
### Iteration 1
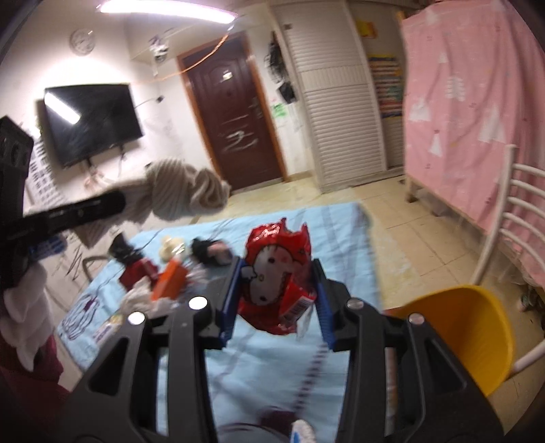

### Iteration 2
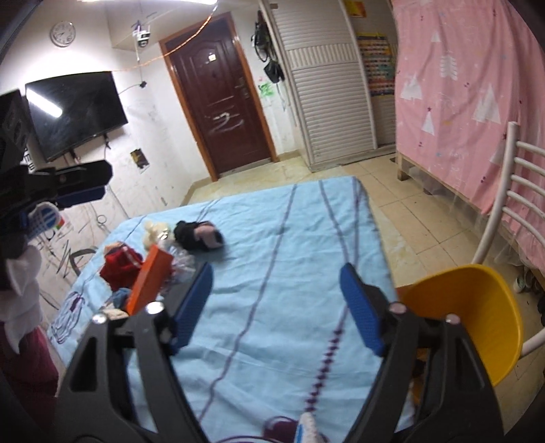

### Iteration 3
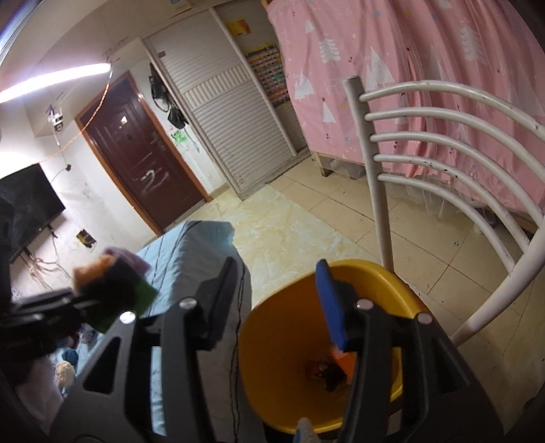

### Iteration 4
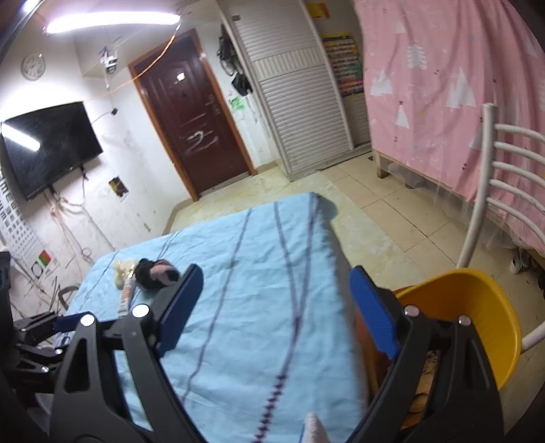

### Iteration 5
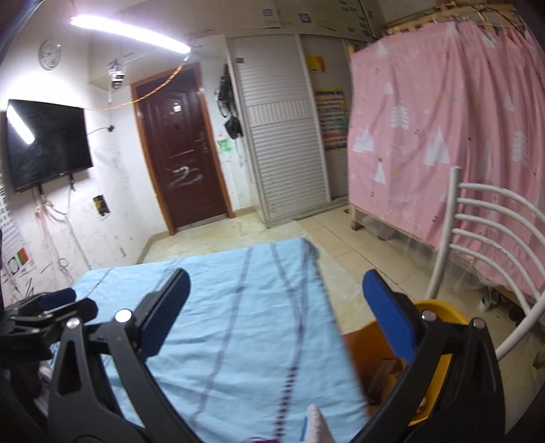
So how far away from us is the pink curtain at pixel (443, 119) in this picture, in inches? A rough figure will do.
From where the picture was taken, the pink curtain at pixel (443, 119) is about 30 in away.
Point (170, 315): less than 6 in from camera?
Yes.
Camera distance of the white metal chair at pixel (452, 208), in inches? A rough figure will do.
The white metal chair at pixel (452, 208) lies at roughly 13 in from the camera.
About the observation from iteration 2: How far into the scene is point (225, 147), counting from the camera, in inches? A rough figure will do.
Along the camera's viewing axis, point (225, 147) is 99 in out.
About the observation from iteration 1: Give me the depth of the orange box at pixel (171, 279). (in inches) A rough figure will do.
The orange box at pixel (171, 279) appears at a camera distance of 9 in.
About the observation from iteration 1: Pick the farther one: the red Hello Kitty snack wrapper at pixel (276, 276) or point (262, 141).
Depth comparison of the red Hello Kitty snack wrapper at pixel (276, 276) and point (262, 141): the farther is point (262, 141).
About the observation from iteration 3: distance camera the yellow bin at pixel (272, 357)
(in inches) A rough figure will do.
The yellow bin at pixel (272, 357) is at a depth of 11 in.
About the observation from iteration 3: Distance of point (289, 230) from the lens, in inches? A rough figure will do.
The photo places point (289, 230) at a depth of 57 in.
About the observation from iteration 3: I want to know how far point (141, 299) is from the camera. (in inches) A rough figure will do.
Relative to the camera, point (141, 299) sits at a depth of 4 in.
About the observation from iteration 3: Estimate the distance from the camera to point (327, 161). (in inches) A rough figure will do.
The camera is separated from point (327, 161) by 67 in.
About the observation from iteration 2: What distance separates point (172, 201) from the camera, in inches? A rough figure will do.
From where the picture was taken, point (172, 201) is about 81 in away.
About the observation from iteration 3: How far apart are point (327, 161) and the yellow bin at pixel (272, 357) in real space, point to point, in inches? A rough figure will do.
The yellow bin at pixel (272, 357) lies at a distance from point (327, 161) of about 64 in.
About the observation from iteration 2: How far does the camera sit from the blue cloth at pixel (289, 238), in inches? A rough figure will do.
The photo places the blue cloth at pixel (289, 238) at a depth of 10 in.
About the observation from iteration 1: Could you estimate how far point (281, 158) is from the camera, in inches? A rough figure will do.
The photo places point (281, 158) at a depth of 101 in.
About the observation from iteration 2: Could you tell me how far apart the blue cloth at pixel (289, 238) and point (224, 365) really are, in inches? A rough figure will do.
Going straight from the blue cloth at pixel (289, 238) to point (224, 365) covers 6 in.
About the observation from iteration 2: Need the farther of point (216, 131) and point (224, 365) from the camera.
As for point (216, 131) and point (224, 365), the farther away is point (216, 131).
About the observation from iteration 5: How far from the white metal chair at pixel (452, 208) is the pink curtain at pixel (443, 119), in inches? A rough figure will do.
The segment joining the pink curtain at pixel (443, 119) and the white metal chair at pixel (452, 208) has a length of 33 in.
